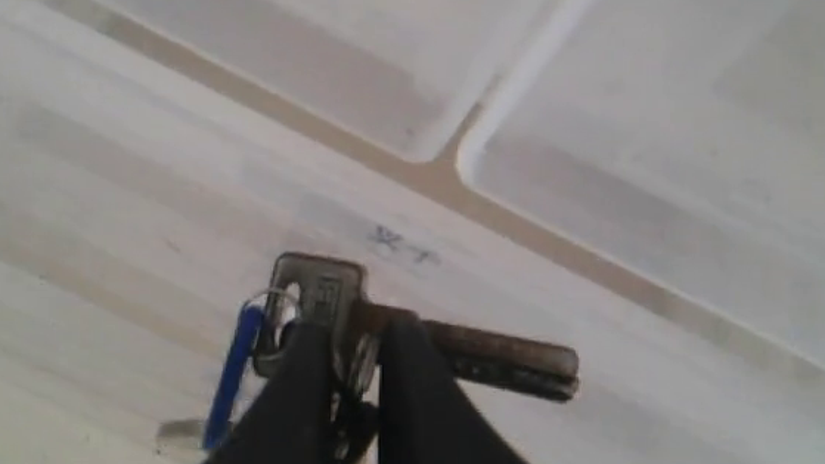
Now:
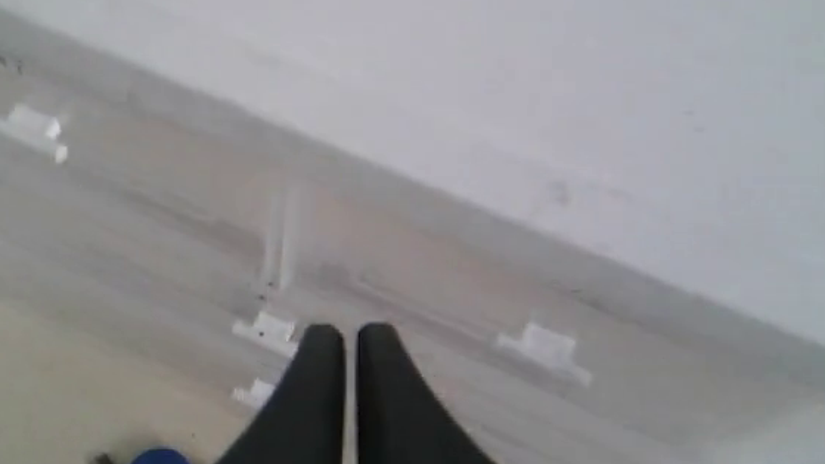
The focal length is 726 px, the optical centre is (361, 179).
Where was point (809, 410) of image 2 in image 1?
out of view
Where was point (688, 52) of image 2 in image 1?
out of view
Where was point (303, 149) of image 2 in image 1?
out of view
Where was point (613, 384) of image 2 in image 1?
out of view
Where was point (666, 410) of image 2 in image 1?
out of view
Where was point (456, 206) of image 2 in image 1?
out of view
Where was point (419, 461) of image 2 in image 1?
on the gripper
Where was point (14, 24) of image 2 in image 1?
out of view
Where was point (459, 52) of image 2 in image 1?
out of view
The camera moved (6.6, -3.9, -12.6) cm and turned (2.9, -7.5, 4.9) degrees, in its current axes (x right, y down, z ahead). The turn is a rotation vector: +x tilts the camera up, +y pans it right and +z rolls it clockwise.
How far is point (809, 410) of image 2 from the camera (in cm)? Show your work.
Match in image 1: out of view, so can't triangulate
Depth by eye: about 19.2 cm
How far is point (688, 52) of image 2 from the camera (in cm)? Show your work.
Match in image 1: out of view, so can't triangulate
Depth by eye: about 22.5 cm
